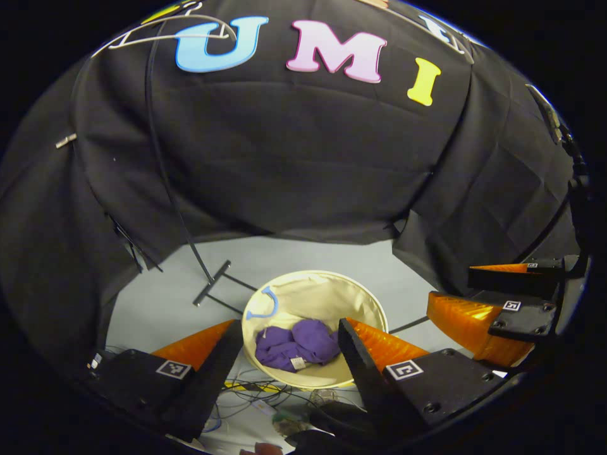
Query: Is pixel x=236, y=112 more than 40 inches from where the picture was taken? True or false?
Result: False.
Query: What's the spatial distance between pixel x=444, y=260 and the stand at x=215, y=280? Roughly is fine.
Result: 53 inches.
